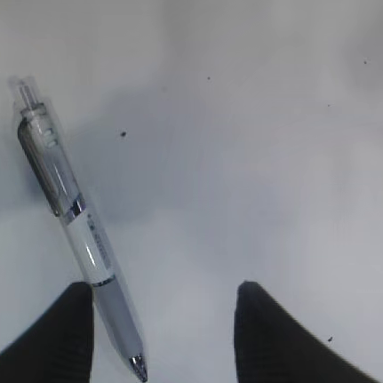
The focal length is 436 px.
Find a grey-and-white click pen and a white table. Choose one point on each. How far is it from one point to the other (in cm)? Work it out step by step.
Grey-and-white click pen: at (81, 236), depth ≈ 19.5 cm
White table: at (300, 177), depth ≈ 24.4 cm
Difference in the image plane ≈ 11.7 cm
Depth difference = 24.4 − 19.5 = 4.9 cm
Distance = √(difference in the image plane² + depth difference²) = √(11.7² + 4.9²) = 12.7 cm
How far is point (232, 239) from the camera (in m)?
0.23
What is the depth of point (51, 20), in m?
0.20
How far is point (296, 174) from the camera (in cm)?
24.3
